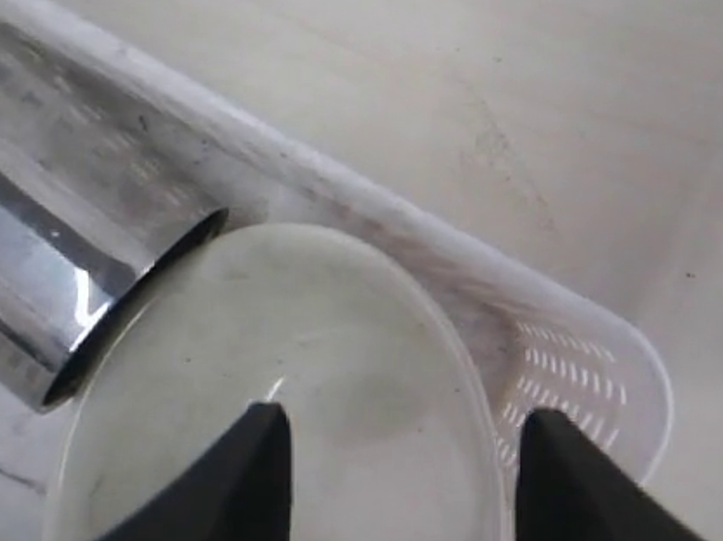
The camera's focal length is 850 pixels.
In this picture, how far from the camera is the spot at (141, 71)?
249 millimetres.
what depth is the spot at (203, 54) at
250 millimetres.
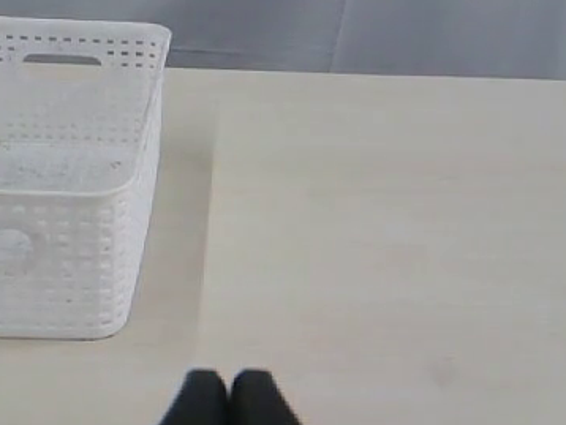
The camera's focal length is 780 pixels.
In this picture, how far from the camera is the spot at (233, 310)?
406 millimetres.
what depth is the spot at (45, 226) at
332 millimetres.
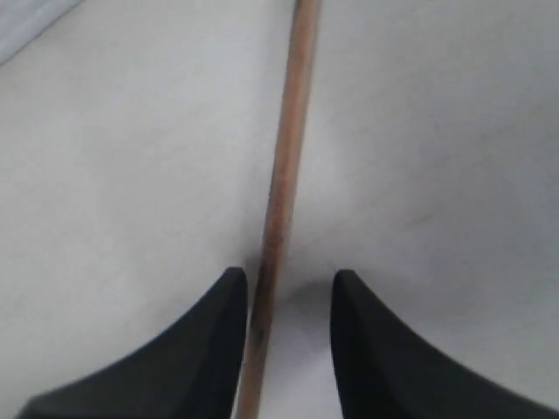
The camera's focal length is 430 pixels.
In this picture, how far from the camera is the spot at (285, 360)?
129 millimetres.
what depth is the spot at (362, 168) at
116 millimetres.
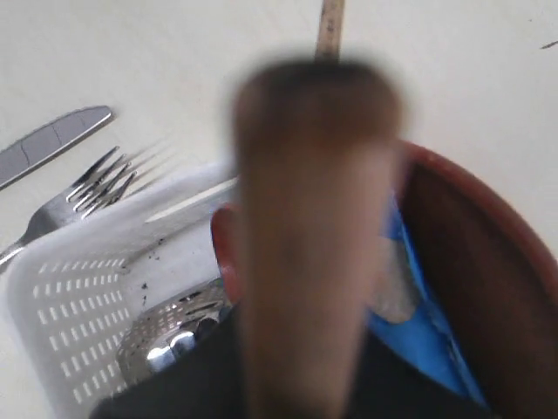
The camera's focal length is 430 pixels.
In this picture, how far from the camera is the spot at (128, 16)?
243 millimetres.
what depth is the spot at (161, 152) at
237 millimetres.
